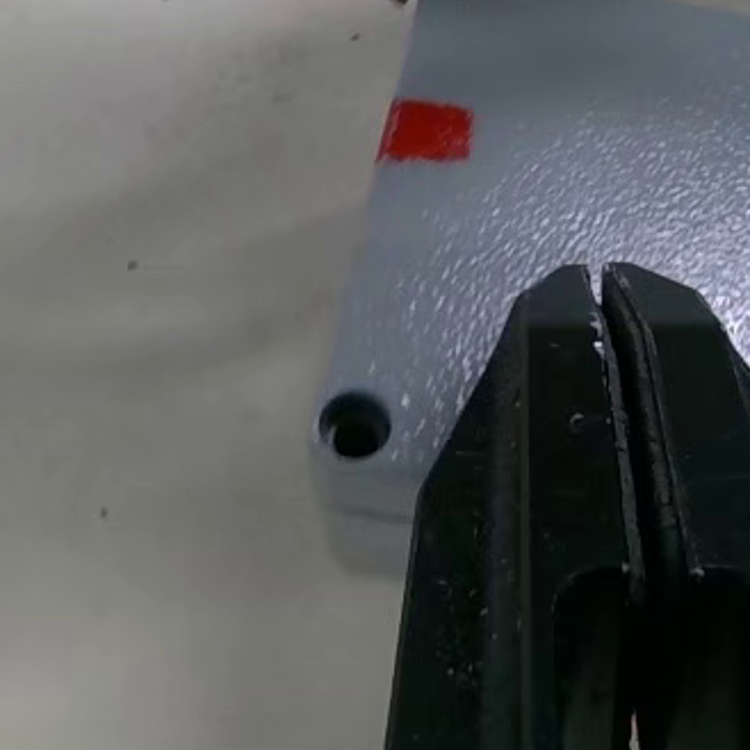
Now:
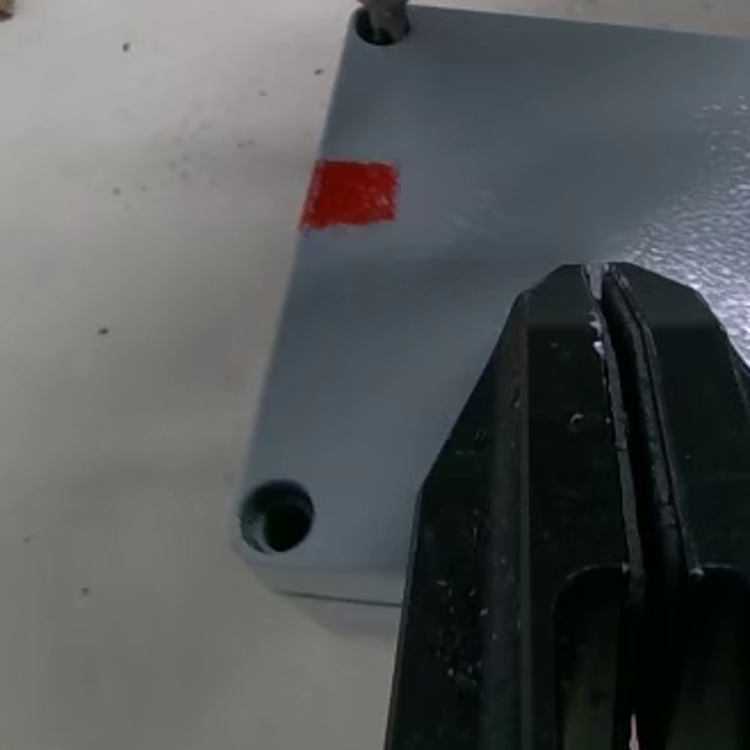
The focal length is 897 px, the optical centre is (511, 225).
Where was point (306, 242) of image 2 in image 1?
[384, 173]
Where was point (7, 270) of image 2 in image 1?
[39, 197]
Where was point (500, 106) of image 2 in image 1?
[574, 60]
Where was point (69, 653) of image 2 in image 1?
[89, 572]
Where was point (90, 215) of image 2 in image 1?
[125, 152]
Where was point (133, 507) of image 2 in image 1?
[158, 436]
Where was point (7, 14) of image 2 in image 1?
out of view
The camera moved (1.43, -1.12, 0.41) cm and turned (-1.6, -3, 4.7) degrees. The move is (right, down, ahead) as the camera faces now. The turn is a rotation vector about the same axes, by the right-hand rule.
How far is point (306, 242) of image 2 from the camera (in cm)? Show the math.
Match in image 1: (384, 173)
Lens distortion: small
With the camera's turn undone = (384, 173) rotated by (1.6, 3, -4.7) degrees = (427, 157)
Shift in x = 427 - 306 = 121 px
Pixels from centre = 427 - 511 = -84 px
Depth = (focal length * move right - pixels from centre * move ahead) / shift = (897 * 1.43 - (-84) * 0.41) / 121 = (1282.71 - (-34.44)) / 121 = 1317.15 / 121 = 10.9 cm
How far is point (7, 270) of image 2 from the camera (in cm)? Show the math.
Match in image 1: (39, 197)
Lens distortion: small
With the camera's turn undone = (39, 197) rotated by (1.6, 3, -4.7) degrees = (95, 209)
Shift in x = 95 - 7 = 88 px
Pixels from centre = 95 - 511 = -416 px
Depth = (focal length * move right - pixels from centre * move ahead) / shift = (897 * 1.43 - (-416) * 0.41) / 88 = (1282.71 - (-170.56)) / 88 = 1453.27 / 88 = 16.5 cm
